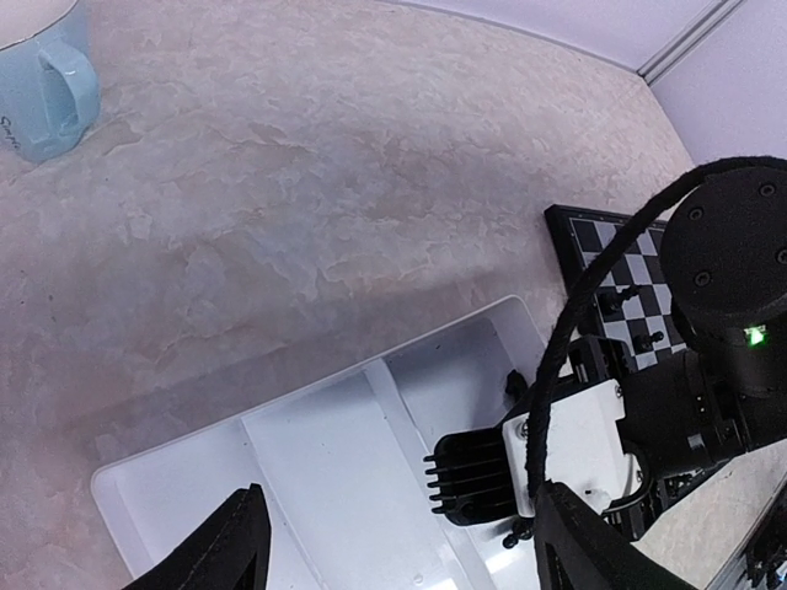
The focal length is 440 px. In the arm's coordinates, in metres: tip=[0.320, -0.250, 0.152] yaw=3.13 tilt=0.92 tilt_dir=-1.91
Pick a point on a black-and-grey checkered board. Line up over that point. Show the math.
Black-and-grey checkered board: pixel (581, 232)
Going straight down, the gripper lands at: (296, 485)
Gap right in the picture ≈ 0.227 m
Gap up in the picture ≈ 0.195 m
Picture right, in the arm's axes = (cos(yaw), sin(yaw)) = (cos(3.13), sin(3.13)) = (-1.000, 0.012)
Picture up, in the arm's axes = (-sin(yaw), cos(yaw)) = (-0.012, -1.000)
Move = gap right · picture right + gap up · picture up = 0.227 · (-1.000, 0.012) + 0.195 · (-0.012, -1.000) = (-0.229, -0.192) m
Target = tip + move = (0.320, -0.250) + (-0.229, -0.192) = (0.091, -0.442) m
Distance to move = √((-0.229)² + (-0.192)²) = 0.299 m
Lined up already (within 0.02 m)? 0.299 ≥ 0.02, so no
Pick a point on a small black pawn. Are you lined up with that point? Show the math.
Small black pawn: pixel (610, 301)
Going straight down, the gripper lands at: (296, 485)
Gap right in the picture ≈ 0.242 m
Gap up in the picture ≈ 0.131 m
Picture right, in the arm's axes = (cos(yaw), sin(yaw)) = (cos(3.13), sin(3.13)) = (-1.000, 0.012)
Picture up, in the arm's axes = (-sin(yaw), cos(yaw)) = (-0.012, -1.000)
Move = gap right · picture right + gap up · picture up = 0.242 · (-1.000, 0.012) + 0.131 · (-0.012, -1.000) = (-0.244, -0.128) m
Target = tip + move = (0.320, -0.250) + (-0.244, -0.128) = (0.076, -0.378) m
Distance to move = √((-0.244)² + (-0.128)²) = 0.276 m
Lined up (within 0.02 m)? 0.276 ≥ 0.02, so no
